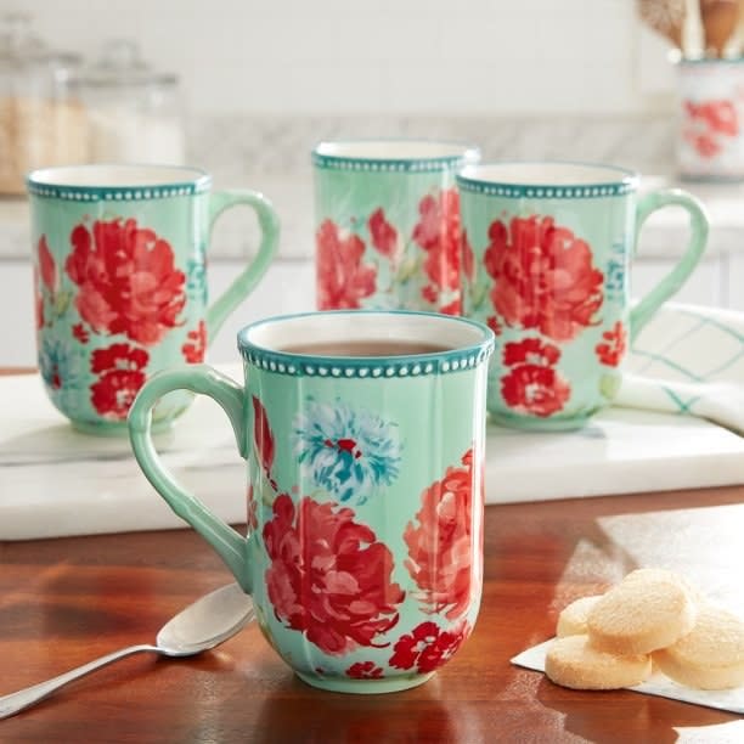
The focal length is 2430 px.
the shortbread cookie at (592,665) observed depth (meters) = 0.899
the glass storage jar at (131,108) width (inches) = 4.9
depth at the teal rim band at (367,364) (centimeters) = 87.1
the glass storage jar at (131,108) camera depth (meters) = 2.320
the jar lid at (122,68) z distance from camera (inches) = 96.0
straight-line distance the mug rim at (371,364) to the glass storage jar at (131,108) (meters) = 1.488
